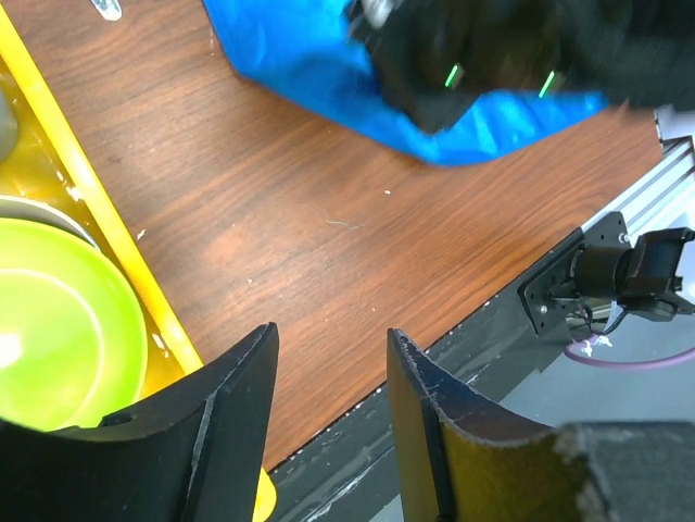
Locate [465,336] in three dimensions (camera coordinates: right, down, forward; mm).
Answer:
(120, 78, 457)

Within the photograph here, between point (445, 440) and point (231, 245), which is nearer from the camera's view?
point (445, 440)

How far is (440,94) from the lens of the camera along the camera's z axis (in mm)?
264

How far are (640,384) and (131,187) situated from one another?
2.273 feet

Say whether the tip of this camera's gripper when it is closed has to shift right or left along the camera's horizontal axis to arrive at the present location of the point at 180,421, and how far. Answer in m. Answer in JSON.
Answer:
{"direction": "left", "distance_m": 0.020}

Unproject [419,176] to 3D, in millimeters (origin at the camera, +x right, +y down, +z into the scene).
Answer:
(64, -86, 415)

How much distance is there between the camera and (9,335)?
0.227 meters

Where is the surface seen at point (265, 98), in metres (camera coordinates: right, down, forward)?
(-0.072, -0.134, 0.341)

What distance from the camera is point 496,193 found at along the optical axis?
464 mm

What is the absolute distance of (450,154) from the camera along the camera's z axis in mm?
426

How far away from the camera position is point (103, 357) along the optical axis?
240 millimetres

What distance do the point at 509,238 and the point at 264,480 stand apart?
35.0 cm

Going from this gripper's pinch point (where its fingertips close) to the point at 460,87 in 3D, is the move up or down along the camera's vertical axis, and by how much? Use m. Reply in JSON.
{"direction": "up", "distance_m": 0.122}

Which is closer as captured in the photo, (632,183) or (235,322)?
(235,322)

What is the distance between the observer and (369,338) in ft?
1.332

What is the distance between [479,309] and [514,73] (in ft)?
1.019

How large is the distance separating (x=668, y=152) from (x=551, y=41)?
0.596 m

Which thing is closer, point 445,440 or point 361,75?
point 445,440

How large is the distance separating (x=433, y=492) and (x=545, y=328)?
49.1cm

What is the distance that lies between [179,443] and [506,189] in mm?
465

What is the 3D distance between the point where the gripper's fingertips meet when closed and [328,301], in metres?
0.235

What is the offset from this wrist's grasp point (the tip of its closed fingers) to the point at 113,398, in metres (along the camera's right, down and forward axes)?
(-0.130, 0.052, 0.092)

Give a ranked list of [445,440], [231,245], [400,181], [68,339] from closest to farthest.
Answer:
[445,440], [68,339], [231,245], [400,181]

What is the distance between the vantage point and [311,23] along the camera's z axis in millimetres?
349

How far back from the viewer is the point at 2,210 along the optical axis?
222 mm

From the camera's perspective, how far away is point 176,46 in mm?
309

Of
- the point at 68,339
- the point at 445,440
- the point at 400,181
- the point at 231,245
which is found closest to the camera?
the point at 445,440
